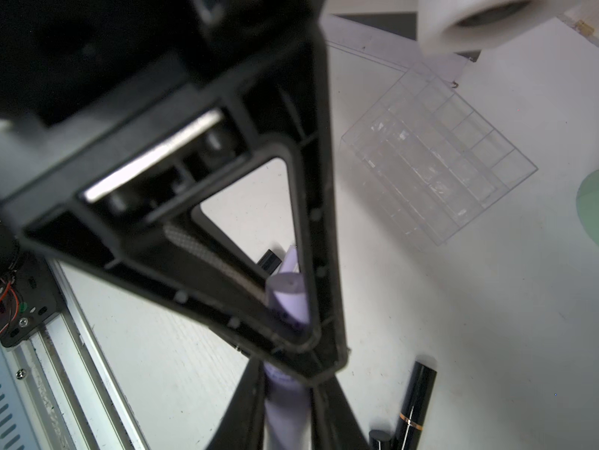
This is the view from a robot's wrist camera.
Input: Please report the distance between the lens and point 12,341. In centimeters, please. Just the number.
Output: 25
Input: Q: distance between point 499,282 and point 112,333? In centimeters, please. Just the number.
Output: 43
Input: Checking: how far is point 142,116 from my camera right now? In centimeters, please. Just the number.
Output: 4
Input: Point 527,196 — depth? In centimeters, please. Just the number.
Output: 31
